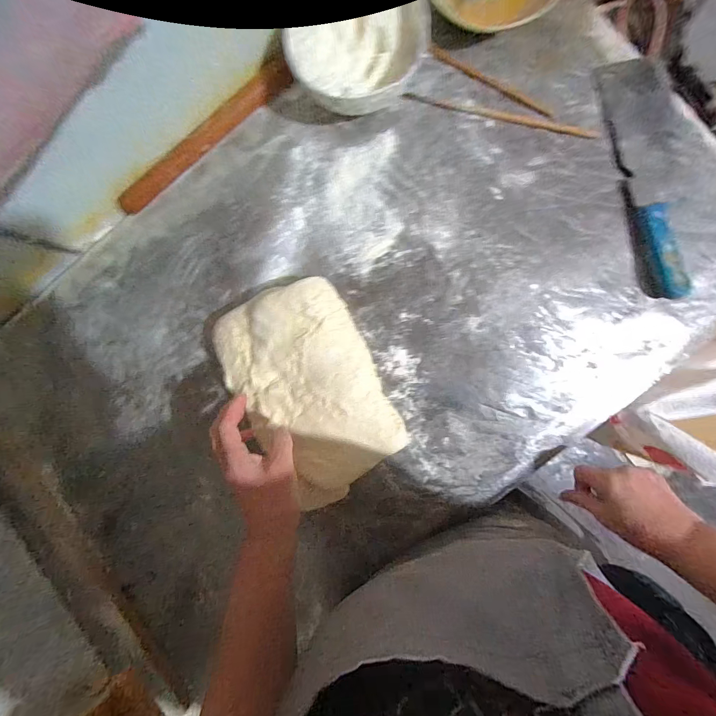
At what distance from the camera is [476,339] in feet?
1.43

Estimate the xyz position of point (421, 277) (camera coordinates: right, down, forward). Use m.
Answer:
(0.080, -0.102, 0.446)

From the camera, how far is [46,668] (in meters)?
0.39

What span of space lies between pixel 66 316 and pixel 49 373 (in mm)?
85

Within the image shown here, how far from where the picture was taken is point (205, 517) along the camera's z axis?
1.579ft

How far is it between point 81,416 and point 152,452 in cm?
11.3

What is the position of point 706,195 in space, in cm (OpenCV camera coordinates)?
(40.7, -19.0, 41.1)

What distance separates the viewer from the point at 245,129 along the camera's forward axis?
0.46 metres

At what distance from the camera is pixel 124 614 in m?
0.46

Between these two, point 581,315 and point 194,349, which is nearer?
point 581,315

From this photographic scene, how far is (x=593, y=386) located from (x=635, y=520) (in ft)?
0.49

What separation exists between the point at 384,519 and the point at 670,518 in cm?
29.1

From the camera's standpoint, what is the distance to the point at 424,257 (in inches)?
17.50

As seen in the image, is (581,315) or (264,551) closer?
(264,551)

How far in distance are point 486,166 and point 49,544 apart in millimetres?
723

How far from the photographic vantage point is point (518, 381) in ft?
1.43

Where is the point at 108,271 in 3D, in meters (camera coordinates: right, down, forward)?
(-0.336, -0.117, 0.476)

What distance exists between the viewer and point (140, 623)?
0.46m

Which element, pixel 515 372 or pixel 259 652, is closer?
pixel 259 652

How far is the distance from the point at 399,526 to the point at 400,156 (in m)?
0.47

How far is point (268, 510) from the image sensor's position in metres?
0.33
